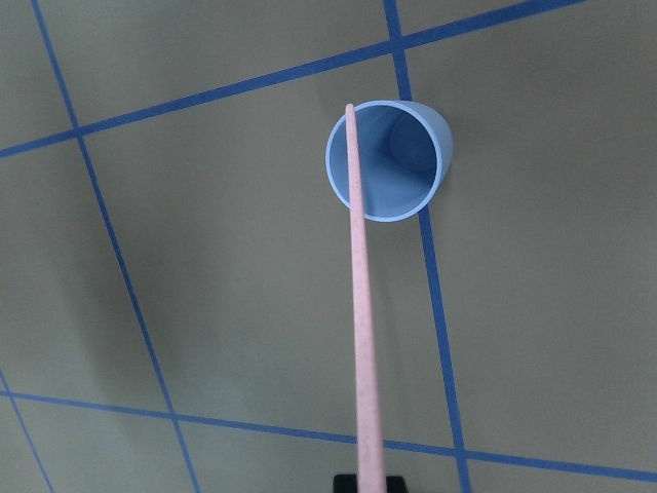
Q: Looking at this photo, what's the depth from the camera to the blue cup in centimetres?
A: It's 40.3 cm away.
